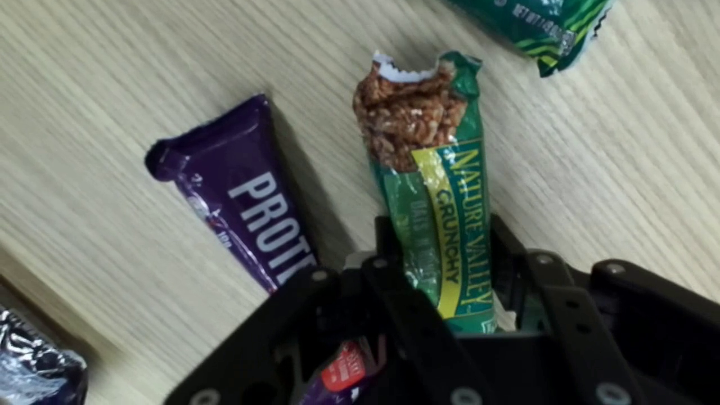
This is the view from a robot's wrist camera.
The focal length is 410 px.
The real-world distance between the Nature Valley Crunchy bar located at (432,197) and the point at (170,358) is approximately 15.4 cm.
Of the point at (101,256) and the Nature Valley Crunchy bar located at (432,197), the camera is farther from the point at (101,256).
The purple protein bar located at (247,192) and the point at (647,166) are 15.2 cm apart.
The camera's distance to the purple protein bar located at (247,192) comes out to 14.6 cm.
